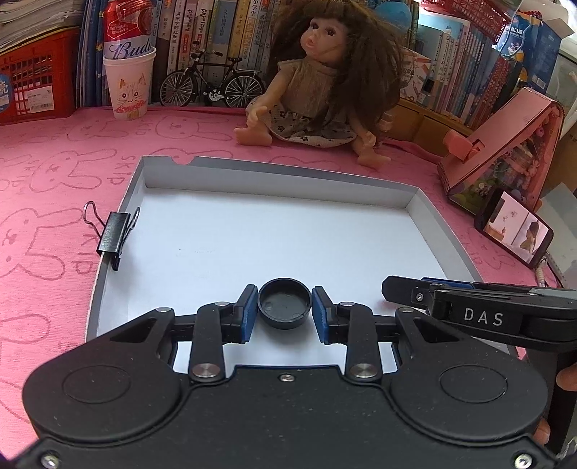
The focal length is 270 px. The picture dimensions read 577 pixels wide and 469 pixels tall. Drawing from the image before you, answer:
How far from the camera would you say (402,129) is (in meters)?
0.464

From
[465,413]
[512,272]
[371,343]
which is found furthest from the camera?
[512,272]

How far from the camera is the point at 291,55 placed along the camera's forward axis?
1.052ft

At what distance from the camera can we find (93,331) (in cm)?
10.2

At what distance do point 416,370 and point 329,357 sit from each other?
114 mm

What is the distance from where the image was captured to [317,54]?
0.964ft

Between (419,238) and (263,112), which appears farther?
(263,112)

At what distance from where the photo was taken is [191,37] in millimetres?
324

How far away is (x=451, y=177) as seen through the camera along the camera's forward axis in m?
0.369

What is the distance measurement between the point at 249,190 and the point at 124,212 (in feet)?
0.388

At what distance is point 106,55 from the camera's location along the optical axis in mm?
236

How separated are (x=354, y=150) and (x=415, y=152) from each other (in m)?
0.179

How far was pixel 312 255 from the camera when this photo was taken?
21.9cm

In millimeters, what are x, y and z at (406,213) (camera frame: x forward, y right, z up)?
(304, 145, 18)

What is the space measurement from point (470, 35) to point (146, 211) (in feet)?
2.135

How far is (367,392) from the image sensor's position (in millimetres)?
52

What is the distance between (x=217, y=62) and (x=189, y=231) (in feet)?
1.026

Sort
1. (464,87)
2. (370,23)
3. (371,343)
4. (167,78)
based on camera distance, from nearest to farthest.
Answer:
(371,343) → (370,23) → (167,78) → (464,87)

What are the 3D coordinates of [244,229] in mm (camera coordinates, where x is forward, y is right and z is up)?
(219, -35, -1)

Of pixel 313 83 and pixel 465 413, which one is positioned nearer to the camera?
pixel 465 413

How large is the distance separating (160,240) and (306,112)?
26.2 cm

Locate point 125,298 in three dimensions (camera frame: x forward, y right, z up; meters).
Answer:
(0.144, -0.102, -0.045)

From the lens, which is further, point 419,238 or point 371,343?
point 419,238
